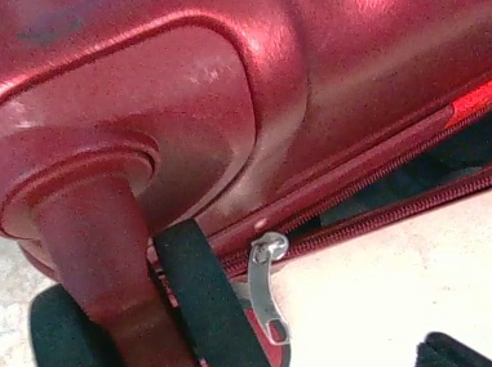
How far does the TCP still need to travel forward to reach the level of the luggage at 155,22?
45 millimeters

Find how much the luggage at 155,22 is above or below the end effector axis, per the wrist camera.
up 56 millimeters

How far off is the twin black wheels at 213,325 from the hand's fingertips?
24 millimeters

